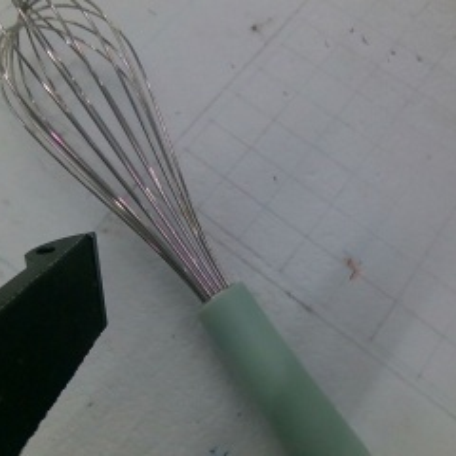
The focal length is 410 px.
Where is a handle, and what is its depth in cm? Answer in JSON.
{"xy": [274, 380], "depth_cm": 14.7}
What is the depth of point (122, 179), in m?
0.195
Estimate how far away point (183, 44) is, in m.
0.219
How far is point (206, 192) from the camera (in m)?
0.193
